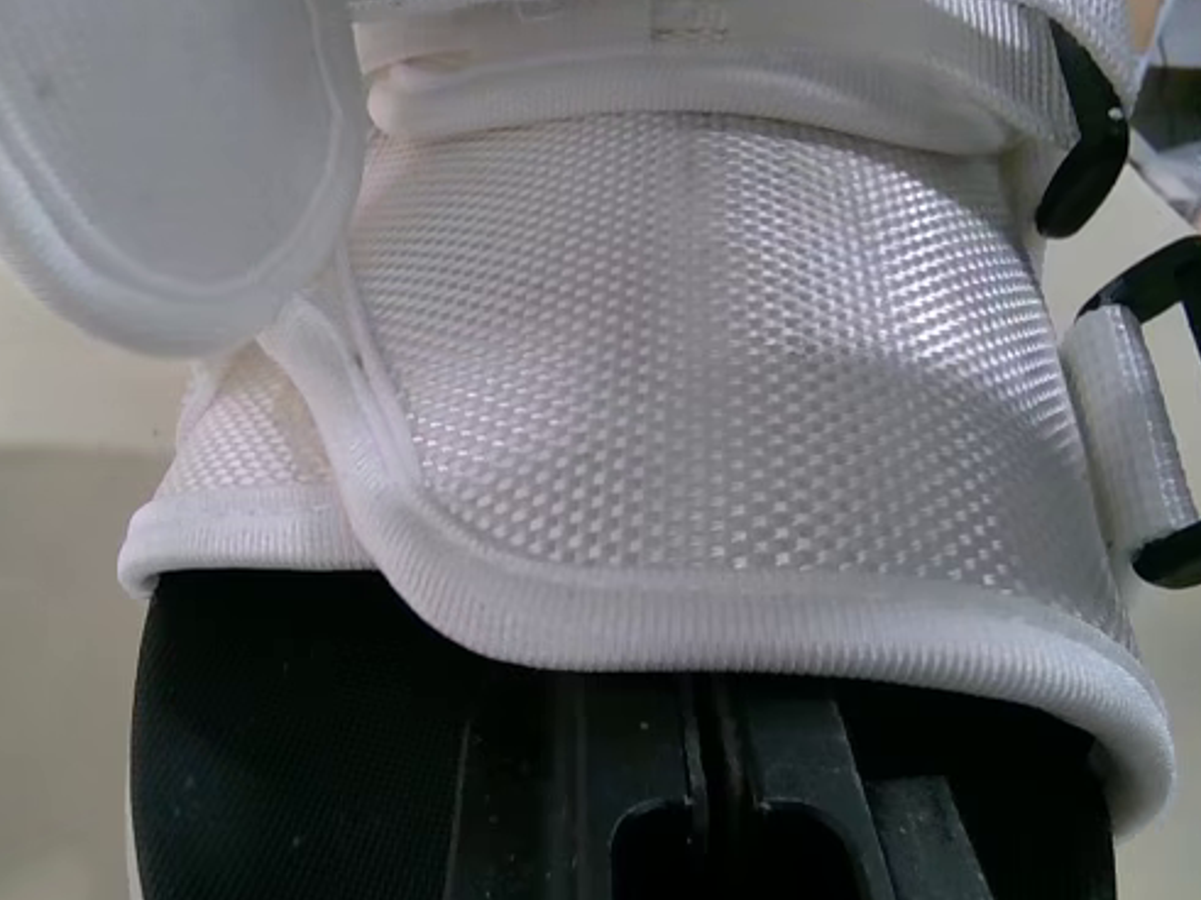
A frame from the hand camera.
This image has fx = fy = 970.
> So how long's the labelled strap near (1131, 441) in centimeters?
2.3 centimeters or so.
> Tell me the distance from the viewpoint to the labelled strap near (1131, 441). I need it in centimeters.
Roughly 8.7 centimeters from the viewpoint.
